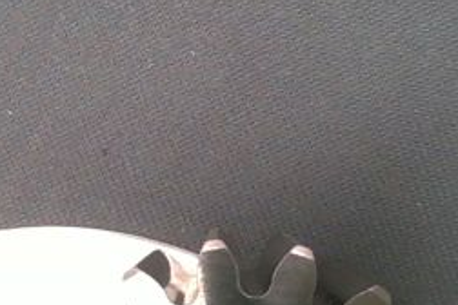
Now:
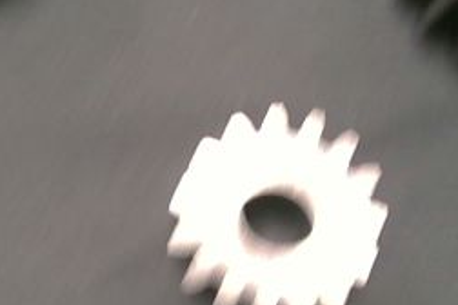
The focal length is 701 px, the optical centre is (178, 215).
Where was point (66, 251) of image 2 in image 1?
out of view
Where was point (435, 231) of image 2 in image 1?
out of view
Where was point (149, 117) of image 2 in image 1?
out of view
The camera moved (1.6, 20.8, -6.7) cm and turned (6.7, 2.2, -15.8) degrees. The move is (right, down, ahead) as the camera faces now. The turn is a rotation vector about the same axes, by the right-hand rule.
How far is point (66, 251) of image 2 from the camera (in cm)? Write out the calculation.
In image 1: out of view, so can't triangulate
Depth by eye: about 16.2 cm
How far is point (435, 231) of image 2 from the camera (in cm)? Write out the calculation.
In image 1: out of view, so can't triangulate
Depth by eye: about 16.0 cm
